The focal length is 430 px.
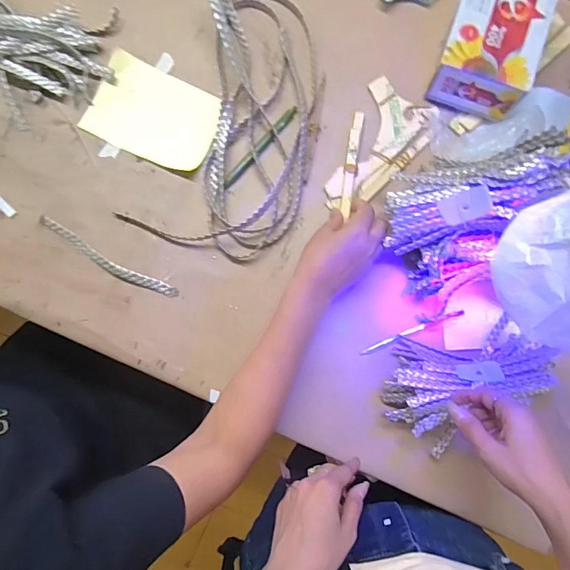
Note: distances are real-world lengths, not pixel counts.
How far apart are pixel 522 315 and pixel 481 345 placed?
25.0cm

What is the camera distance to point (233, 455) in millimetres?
426

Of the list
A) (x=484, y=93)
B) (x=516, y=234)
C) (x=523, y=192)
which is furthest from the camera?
(x=484, y=93)

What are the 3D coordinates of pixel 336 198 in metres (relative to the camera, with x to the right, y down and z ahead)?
(0.066, -0.107, 0.545)

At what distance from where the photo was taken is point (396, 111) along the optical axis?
22.07 inches

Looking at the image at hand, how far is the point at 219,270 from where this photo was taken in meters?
0.545

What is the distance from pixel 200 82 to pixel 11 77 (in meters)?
0.221

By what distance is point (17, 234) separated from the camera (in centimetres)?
54.9

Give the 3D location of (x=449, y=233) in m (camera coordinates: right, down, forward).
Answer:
(0.182, -0.056, 0.466)

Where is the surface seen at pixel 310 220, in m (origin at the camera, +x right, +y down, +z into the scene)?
(0.034, -0.080, 0.549)

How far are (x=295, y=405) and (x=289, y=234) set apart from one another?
0.215 meters

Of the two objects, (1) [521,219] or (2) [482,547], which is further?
(2) [482,547]

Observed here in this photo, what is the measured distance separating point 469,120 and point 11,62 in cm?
56.6

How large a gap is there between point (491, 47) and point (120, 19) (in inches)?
17.74

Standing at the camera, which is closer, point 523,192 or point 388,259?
point 523,192

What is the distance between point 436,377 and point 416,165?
0.888 feet

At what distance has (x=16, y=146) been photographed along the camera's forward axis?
0.563m

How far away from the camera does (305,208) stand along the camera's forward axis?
21.79 inches

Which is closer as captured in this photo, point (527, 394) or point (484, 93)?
point (527, 394)

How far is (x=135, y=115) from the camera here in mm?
569

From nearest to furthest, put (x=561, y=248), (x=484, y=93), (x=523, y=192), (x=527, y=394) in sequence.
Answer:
(x=561, y=248), (x=523, y=192), (x=527, y=394), (x=484, y=93)

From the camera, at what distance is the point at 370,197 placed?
54.9 centimetres

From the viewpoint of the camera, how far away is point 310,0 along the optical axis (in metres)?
0.578
